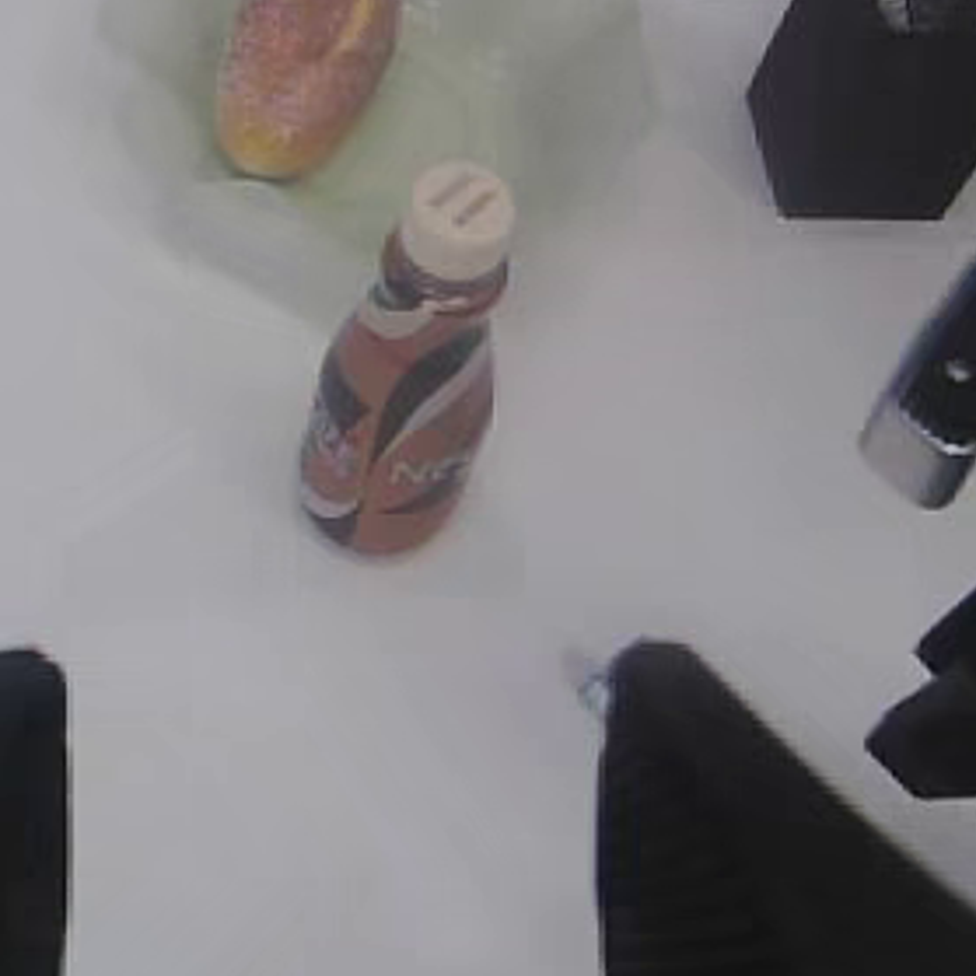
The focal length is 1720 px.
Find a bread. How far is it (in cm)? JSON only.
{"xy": [306, 61], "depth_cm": 66.0}
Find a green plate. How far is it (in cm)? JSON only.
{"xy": [533, 26], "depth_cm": 73.0}
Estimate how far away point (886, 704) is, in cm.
58.9
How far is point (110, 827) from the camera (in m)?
0.534
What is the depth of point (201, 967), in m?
0.513
